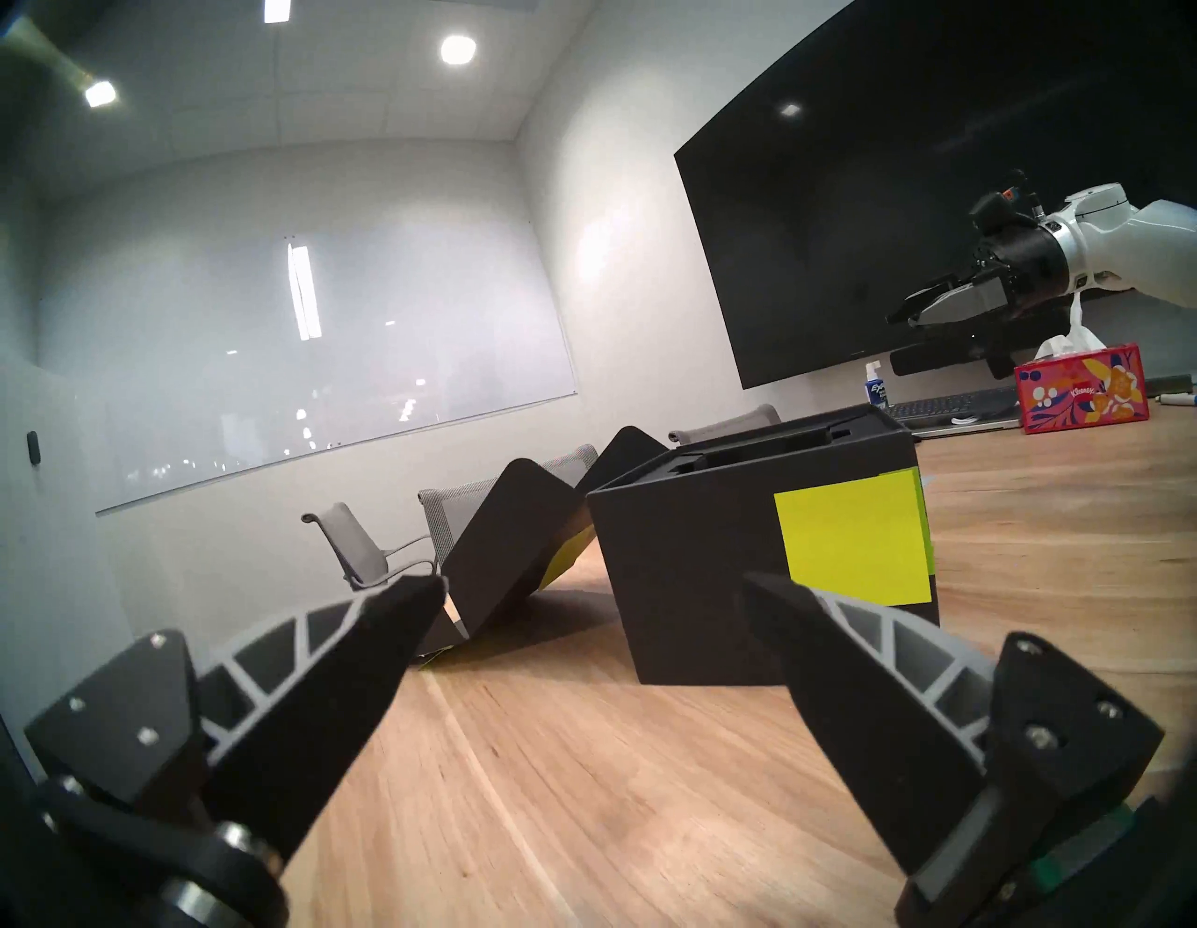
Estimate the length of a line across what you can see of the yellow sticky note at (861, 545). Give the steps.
Real span ≈ 7.6 cm
Endpoints: (787, 560), (928, 533)
Apparent span = sqrt((928 - 787)^2 + (560 - 533)^2) = 144 px
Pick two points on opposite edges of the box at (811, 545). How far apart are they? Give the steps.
Real span ≈ 20.2 cm
Endpoints: (613, 592), (926, 519)
Apparent span = sqrt((926 - 613)^2 + (592 - 519)^2) = 321 px
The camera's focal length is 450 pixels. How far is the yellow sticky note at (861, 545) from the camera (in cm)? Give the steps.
Distance from the camera = focal length * real span / apparent span = 450 * 7.6 / 144 = 23.8 cm
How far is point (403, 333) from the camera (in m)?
2.492
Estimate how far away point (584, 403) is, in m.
2.968
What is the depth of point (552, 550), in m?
0.402
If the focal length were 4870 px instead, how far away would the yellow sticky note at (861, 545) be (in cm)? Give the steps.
Distance from the camera = focal length * real span / apparent span = 4870 * 7.6 / 144 = 257.0 cm
